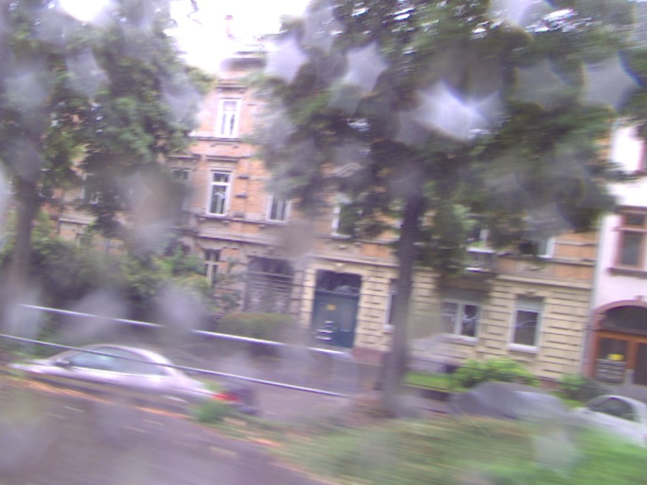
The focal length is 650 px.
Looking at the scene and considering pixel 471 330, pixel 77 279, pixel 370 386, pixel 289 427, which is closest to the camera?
pixel 289 427

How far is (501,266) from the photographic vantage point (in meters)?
27.6

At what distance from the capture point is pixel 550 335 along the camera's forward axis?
26806 millimetres

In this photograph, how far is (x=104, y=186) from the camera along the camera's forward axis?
18.6 metres

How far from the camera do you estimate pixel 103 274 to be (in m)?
23.6

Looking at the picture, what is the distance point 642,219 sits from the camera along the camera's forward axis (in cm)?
2663

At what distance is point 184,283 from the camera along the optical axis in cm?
2586

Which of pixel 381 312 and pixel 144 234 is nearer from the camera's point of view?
pixel 144 234

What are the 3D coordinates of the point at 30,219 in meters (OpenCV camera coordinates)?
(-8.58, -0.70, 18.33)

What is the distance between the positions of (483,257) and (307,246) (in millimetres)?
7544

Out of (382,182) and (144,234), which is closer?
(382,182)

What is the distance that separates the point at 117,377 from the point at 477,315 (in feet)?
82.6

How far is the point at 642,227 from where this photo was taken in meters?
31.4

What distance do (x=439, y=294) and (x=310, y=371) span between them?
7528mm

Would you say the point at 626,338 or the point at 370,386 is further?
the point at 626,338

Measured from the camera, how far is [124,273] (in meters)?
23.1

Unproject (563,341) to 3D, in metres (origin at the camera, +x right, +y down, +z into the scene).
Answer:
(9.34, 3.82, 26.68)

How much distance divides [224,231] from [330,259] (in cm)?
528

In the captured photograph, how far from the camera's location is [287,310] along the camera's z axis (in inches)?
1174

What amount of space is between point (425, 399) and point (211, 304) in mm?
10500

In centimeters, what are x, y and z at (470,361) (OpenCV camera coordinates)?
(518, 413, 2382)

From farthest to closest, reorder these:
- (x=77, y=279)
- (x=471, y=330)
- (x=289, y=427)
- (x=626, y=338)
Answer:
(x=471, y=330) → (x=626, y=338) → (x=77, y=279) → (x=289, y=427)

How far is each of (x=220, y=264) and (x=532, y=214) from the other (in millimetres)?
17796
